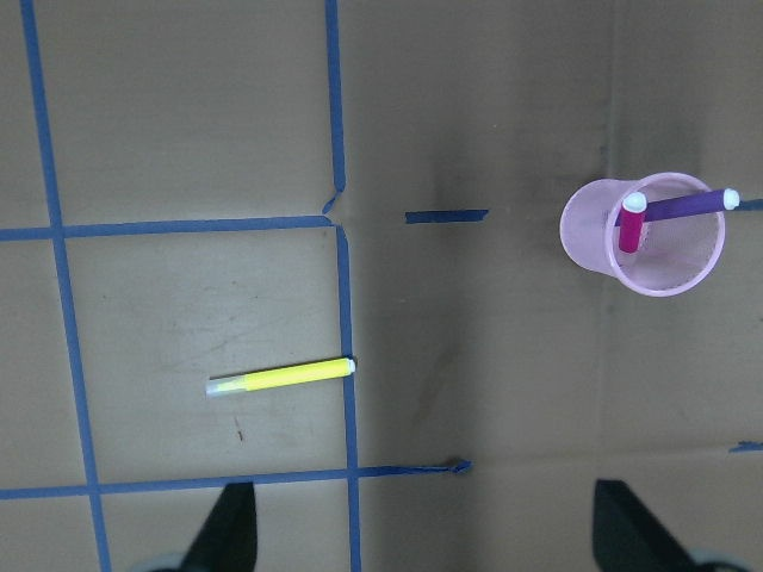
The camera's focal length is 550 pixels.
In the wrist camera image, the vertical offset of the pink cup at [650, 244] from the gripper's pointing line is 6.1 cm up.
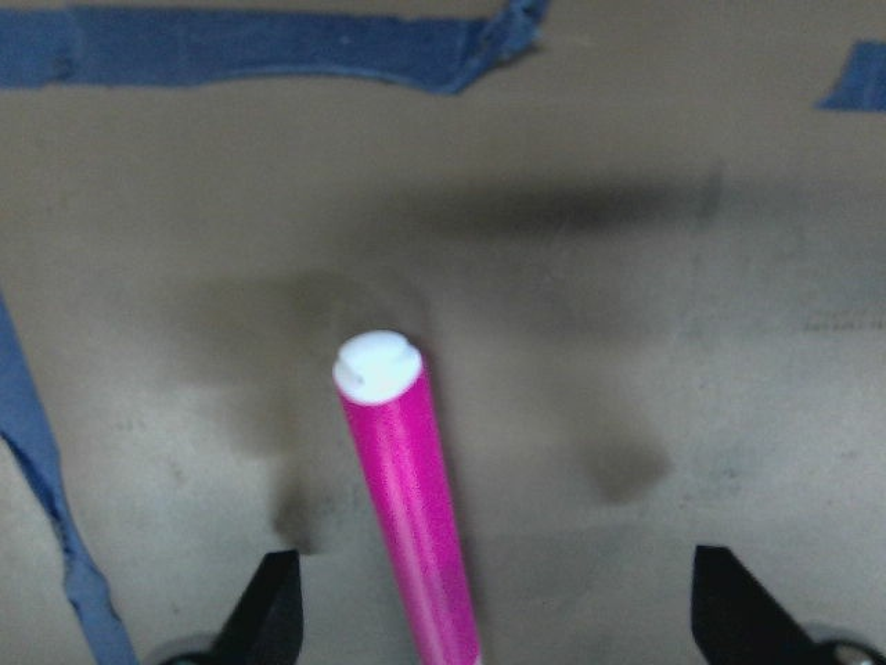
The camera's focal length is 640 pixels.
In the wrist camera image, the vertical offset of the pink pen at [403, 499] from the gripper's pointing line is 3.1 cm up.
